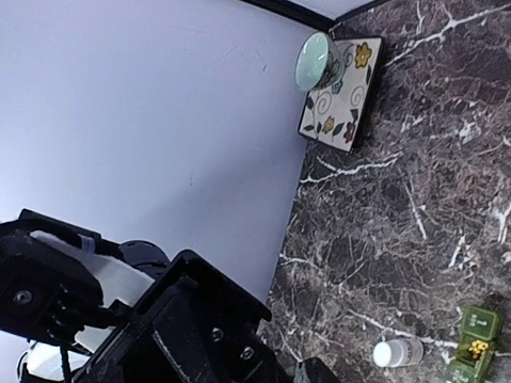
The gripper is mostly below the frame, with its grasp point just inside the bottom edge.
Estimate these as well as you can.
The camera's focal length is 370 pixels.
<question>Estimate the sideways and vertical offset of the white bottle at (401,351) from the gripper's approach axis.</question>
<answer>21.6 cm right / 22.1 cm down</answer>
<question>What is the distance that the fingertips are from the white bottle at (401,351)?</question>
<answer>35.3 cm</answer>
